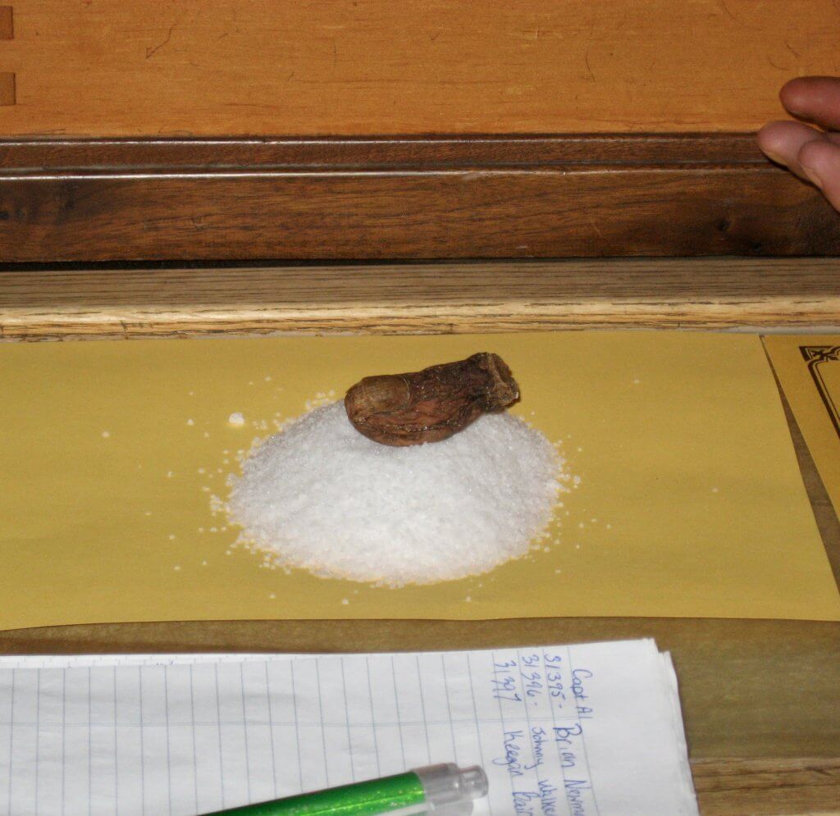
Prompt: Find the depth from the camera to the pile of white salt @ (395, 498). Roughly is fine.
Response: 49 cm

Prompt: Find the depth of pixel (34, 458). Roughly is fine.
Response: 51 cm

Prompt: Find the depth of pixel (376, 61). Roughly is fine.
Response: 56 cm

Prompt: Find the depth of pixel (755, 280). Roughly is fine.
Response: 56 cm

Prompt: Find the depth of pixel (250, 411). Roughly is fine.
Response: 53 cm

